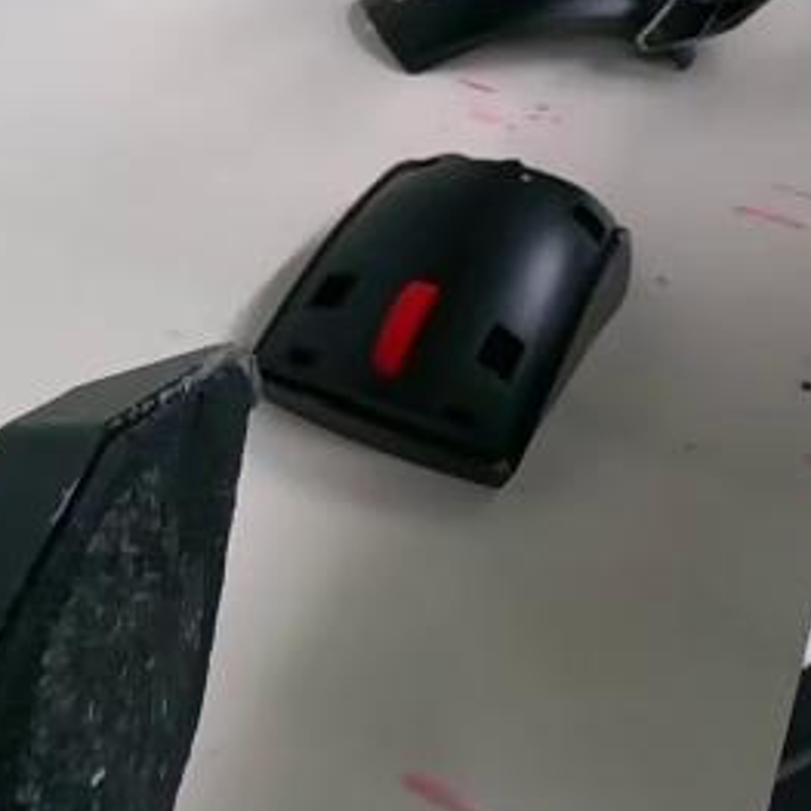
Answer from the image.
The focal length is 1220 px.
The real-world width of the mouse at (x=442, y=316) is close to 5.7 cm.
